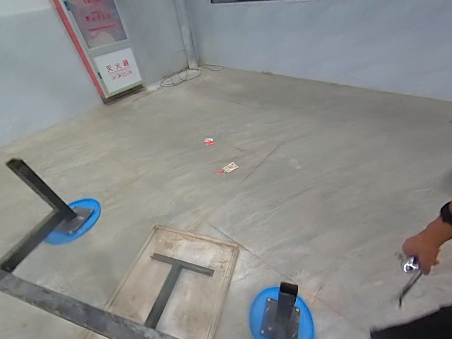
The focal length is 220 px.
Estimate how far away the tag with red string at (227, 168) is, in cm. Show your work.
Edges: (215, 174), (234, 162)
Real size ≈ 19.3 cm
Size in the image = sqrt((234 - 215)^2 + (174 - 162)^2) = 22 px
Depth = focal length * real size / size in the image = 220 * 19.3 / 22 = 193.0 cm
